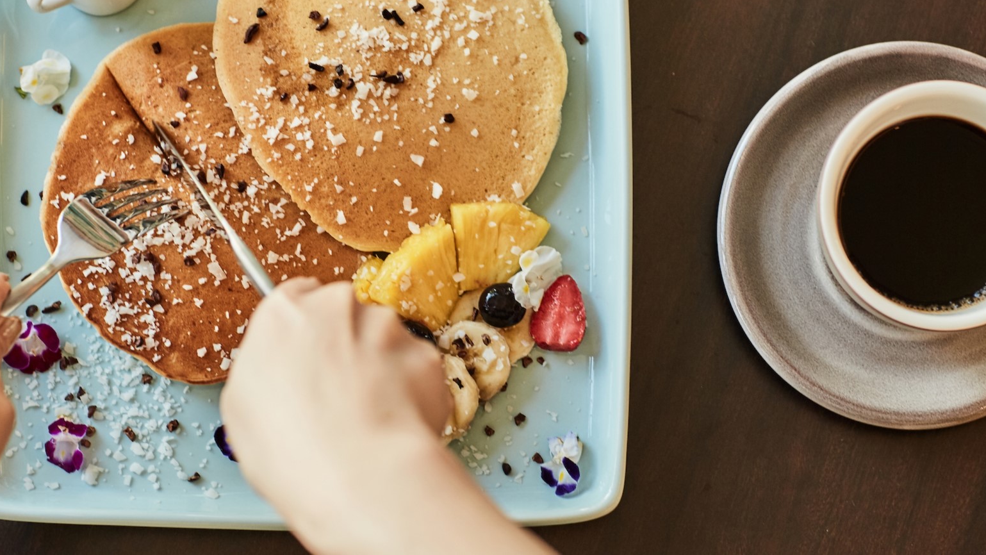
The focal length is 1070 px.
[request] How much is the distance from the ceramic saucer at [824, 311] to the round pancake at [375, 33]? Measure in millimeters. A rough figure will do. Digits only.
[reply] 207
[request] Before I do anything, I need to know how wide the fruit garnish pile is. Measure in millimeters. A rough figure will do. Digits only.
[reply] 79
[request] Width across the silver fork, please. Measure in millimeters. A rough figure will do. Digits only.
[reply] 25
